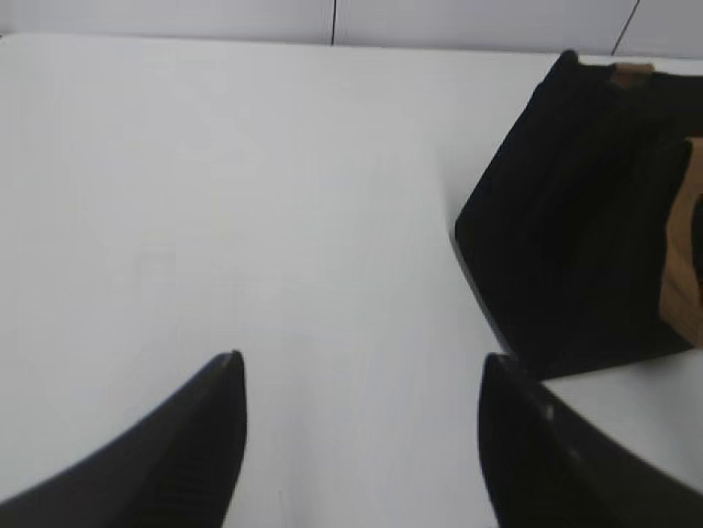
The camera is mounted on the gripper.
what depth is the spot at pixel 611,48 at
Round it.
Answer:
approximately 0.71 meters
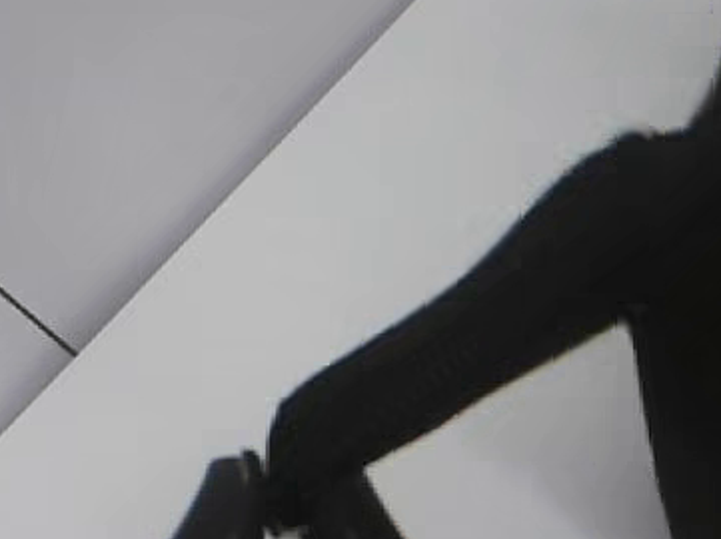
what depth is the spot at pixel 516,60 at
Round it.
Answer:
approximately 0.50 meters
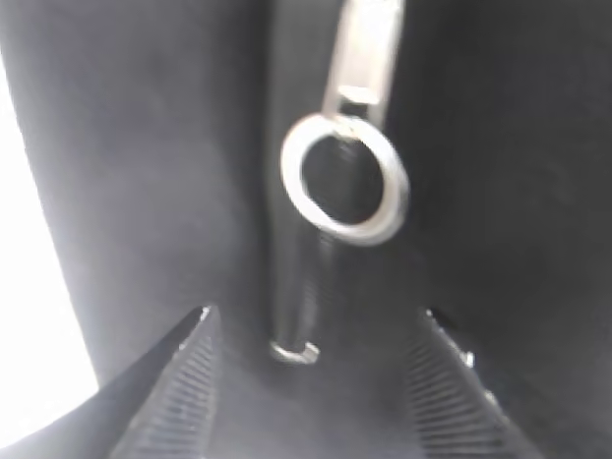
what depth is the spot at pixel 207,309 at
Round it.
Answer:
approximately 0.11 meters
